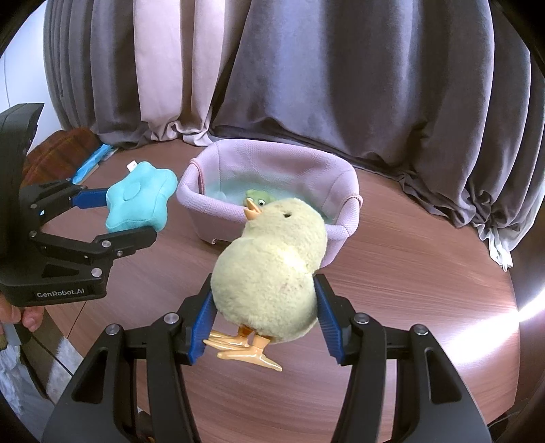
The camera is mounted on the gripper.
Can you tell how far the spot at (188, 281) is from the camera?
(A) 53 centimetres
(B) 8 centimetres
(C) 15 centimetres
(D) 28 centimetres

D

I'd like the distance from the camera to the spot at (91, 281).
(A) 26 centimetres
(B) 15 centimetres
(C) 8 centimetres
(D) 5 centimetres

C

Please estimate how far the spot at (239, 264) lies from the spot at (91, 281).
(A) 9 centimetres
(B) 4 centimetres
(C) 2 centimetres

A

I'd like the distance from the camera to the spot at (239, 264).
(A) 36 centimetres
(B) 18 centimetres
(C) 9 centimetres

C

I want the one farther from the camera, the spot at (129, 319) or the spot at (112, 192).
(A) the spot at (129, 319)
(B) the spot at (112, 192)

A

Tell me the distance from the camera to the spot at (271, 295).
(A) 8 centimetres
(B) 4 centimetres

A

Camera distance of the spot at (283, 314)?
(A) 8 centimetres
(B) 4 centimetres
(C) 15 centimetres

A

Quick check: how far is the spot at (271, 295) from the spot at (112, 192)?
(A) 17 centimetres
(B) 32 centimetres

A

